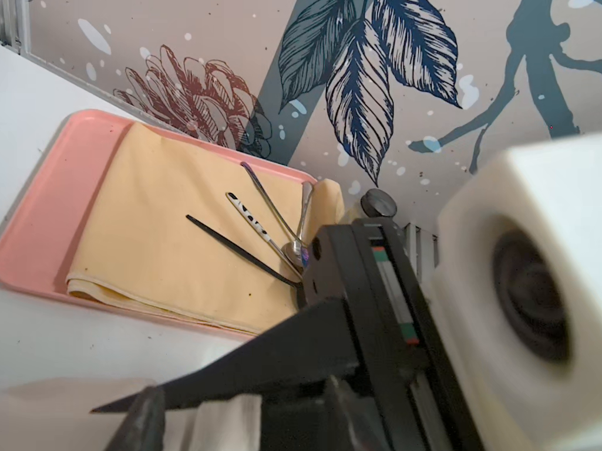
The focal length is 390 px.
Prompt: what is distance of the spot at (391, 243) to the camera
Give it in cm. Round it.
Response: 14 cm

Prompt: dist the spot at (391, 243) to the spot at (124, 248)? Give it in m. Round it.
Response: 0.36 m

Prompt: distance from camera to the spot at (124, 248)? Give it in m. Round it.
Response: 0.42 m

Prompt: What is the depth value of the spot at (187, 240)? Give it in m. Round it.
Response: 0.47 m

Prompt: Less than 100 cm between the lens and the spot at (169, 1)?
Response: yes

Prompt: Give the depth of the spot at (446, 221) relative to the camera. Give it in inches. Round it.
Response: 3 in

